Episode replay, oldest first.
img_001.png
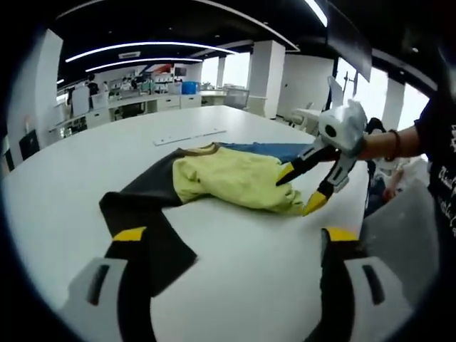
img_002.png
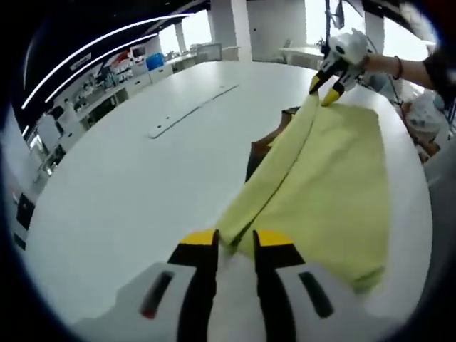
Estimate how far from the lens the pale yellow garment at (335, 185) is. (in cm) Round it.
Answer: 15cm.
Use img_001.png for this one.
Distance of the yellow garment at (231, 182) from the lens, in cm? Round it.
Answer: 27cm.
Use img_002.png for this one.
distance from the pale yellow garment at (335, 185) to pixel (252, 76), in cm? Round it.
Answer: 48cm.
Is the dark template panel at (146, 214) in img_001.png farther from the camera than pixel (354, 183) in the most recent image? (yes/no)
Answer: Yes.
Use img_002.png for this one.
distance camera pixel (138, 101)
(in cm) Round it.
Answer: 51cm.
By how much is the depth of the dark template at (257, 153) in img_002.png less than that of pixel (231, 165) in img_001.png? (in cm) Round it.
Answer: 15cm.
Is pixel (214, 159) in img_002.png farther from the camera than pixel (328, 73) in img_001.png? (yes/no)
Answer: No.
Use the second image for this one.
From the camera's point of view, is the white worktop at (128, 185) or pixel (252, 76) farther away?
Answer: Pixel (252, 76).
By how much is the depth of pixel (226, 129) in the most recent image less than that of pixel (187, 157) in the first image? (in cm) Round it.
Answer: 13cm.
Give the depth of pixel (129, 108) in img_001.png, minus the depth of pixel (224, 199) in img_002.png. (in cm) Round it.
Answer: 220cm.
